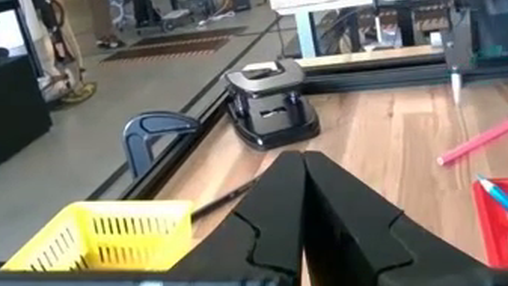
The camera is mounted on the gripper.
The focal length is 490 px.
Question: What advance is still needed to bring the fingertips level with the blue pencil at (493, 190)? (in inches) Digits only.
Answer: 6.6

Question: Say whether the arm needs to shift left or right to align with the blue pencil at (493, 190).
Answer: right

